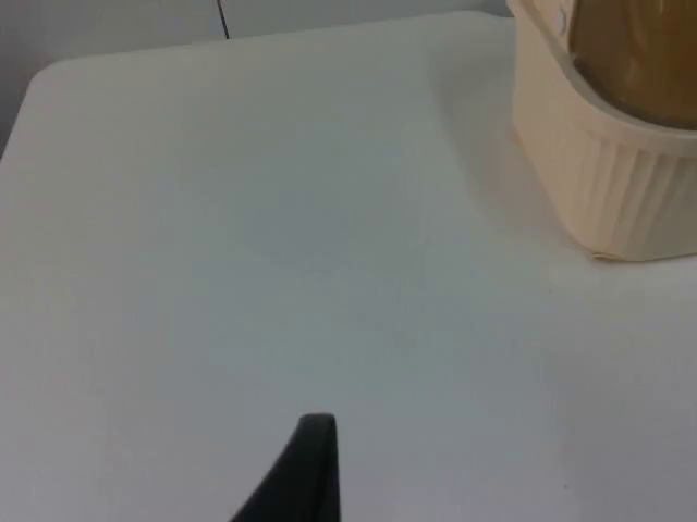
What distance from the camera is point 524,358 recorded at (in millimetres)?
443

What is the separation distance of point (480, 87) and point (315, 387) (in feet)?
1.185

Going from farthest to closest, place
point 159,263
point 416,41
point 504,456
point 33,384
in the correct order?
point 416,41, point 159,263, point 33,384, point 504,456

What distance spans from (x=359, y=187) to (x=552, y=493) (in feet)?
0.956

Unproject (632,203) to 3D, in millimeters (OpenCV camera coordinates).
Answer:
(184, -46, 443)

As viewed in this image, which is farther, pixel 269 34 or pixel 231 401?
pixel 269 34

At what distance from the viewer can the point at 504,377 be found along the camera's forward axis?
0.434 meters

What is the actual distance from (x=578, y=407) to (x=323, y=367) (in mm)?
164

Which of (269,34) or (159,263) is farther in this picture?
(269,34)

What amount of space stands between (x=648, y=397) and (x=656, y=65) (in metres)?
0.201

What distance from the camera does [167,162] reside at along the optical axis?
0.608 m

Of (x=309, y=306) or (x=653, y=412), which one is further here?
(x=309, y=306)

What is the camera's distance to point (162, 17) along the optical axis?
718 millimetres

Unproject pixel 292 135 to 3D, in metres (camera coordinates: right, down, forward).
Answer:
(-0.056, -0.128, 0.621)

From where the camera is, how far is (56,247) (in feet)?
1.790

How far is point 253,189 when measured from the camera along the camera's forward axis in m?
0.575

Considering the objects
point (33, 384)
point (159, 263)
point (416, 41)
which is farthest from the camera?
point (416, 41)

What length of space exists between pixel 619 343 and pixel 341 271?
0.200 metres

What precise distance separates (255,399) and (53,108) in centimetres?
42.2

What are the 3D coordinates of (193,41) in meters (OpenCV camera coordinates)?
(-0.176, -0.256, 0.743)

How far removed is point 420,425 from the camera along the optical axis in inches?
16.36

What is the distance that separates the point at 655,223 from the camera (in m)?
0.455

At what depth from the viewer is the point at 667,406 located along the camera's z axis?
0.413 metres
